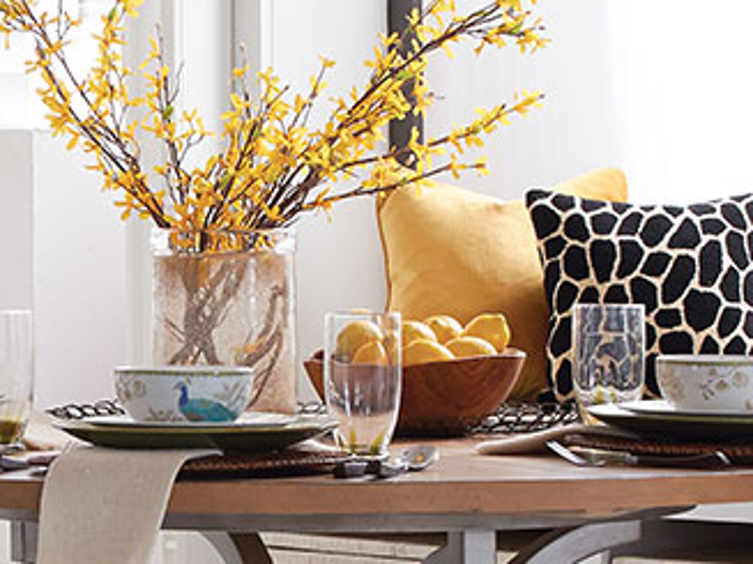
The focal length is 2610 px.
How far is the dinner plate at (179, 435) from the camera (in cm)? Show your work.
Opposite edges: (67, 433), (329, 430)
Physical span parallel to the image plane ≈ 23.7 cm
Span in the image = sqrt((329 - 67)^2 + (433 - 430)^2) = 262 px
Distance from the camera = focal length * physical span / span in the image = 2610 * 23.7 / 262 = 236.1 cm
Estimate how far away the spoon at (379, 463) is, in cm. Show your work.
Opposite edges: (332, 468), (438, 458)
Physical span parallel to the image plane ≈ 9.4 cm
Span in the image = sqrt((438 - 332)^2 + (468 - 458)^2) = 106 px
Distance from the camera = focal length * physical span / span in the image = 2610 * 9.4 / 106 = 231.5 cm
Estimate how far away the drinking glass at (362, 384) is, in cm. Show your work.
Opposite edges: (362, 312), (362, 455)
Physical span parallel to the image plane ≈ 13.2 cm
Span in the image = 455 - 312 = 143 px
Distance from the camera = focal length * physical span / span in the image = 2610 * 13.2 / 143 = 240.9 cm
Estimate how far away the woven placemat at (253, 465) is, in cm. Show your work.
Opposite edges: (184, 468), (342, 458)
Physical span parallel to the image plane ≈ 14.2 cm
Span in the image = sqrt((342 - 184)^2 + (468 - 458)^2) = 158 px
Distance from the camera = focal length * physical span / span in the image = 2610 * 14.2 / 158 = 234.6 cm
